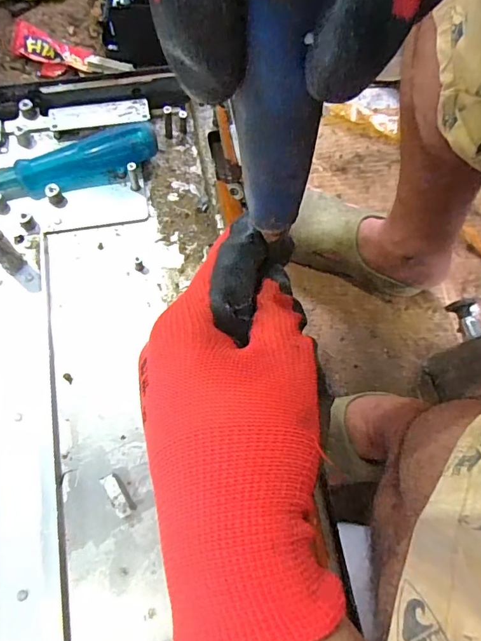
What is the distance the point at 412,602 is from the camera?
134 millimetres

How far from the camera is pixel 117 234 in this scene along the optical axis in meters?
0.325

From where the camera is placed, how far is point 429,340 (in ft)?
2.170

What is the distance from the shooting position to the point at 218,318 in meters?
0.174

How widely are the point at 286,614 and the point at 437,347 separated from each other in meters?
0.588

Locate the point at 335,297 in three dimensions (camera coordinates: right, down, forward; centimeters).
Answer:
(13.3, -3.3, 67.3)

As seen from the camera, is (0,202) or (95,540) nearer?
(95,540)

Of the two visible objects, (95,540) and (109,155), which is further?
(109,155)

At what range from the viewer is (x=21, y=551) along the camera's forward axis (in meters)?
0.248

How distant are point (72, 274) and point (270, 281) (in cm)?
17.1

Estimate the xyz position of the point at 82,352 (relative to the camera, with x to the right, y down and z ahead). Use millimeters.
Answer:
(-109, 22, 292)

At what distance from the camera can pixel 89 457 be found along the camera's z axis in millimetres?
270

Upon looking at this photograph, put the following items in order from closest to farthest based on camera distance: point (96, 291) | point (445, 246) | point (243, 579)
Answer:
point (243, 579) → point (96, 291) → point (445, 246)

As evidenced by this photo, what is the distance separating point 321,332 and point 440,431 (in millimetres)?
397

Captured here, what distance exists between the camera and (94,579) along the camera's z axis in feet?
0.815

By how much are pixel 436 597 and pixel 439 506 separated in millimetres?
52

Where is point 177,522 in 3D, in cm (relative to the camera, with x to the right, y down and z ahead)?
(-2.3, 6.9, 15.0)

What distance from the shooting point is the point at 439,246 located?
580 millimetres

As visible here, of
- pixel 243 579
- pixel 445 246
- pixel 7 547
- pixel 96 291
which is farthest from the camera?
pixel 445 246

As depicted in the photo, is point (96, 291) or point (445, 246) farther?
point (445, 246)

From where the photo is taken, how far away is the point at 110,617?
24.4 centimetres

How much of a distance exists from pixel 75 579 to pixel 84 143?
0.946 ft

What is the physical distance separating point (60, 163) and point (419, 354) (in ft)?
1.738
